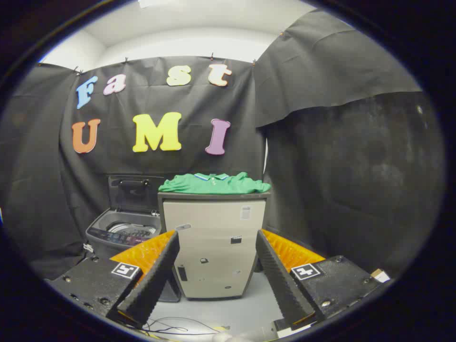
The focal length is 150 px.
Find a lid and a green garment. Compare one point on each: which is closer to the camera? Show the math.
Lid: at (133, 189), depth ≈ 72.1 cm
Green garment: at (201, 184), depth ≈ 59.1 cm
Depths: 59.1 < 72.1
Closer to the camera: green garment
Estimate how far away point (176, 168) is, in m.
1.07
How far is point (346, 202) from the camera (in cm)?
45.3
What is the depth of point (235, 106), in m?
1.04
